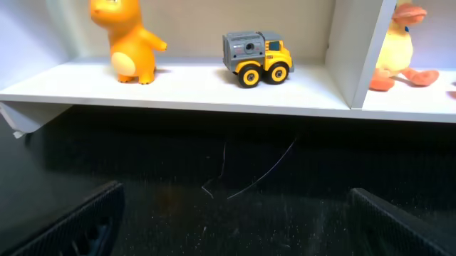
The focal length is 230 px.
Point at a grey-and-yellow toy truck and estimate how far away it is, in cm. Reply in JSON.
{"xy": [255, 52], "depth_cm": 31.3}
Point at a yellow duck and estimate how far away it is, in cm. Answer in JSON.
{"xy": [396, 53], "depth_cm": 31.0}
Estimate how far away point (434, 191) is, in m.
0.278
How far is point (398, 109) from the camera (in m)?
0.272
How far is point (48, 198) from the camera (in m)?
0.297
